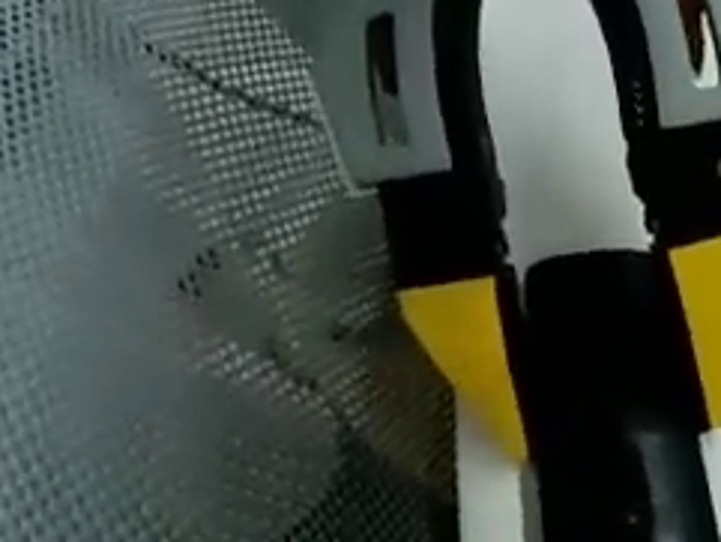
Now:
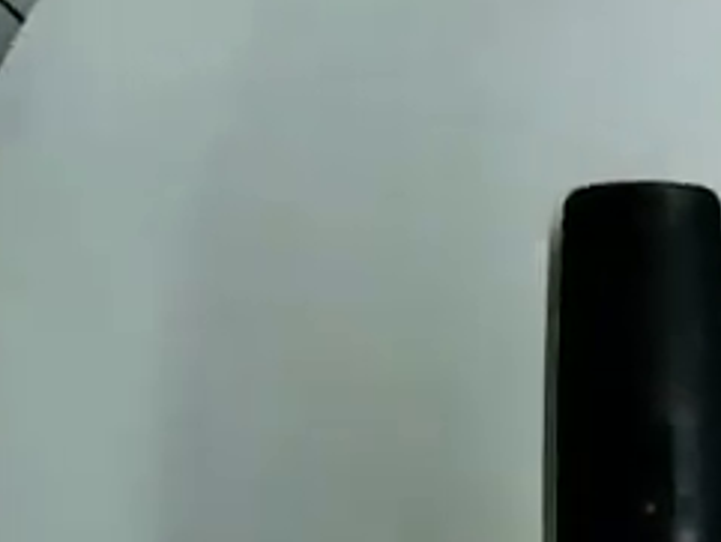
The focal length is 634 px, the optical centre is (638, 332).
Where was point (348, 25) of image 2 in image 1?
out of view
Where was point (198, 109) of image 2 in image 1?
out of view
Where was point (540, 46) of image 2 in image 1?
out of view
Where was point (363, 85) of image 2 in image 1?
out of view
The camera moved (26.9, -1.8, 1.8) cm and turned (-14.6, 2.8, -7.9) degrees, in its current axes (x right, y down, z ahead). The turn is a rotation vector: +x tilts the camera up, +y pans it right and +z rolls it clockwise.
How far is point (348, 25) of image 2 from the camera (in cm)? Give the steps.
In image 1: out of view, so can't triangulate
Depth ≈ 17.9 cm
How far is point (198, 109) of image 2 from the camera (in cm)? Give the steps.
In image 1: out of view, so can't triangulate
Depth ≈ 16.8 cm
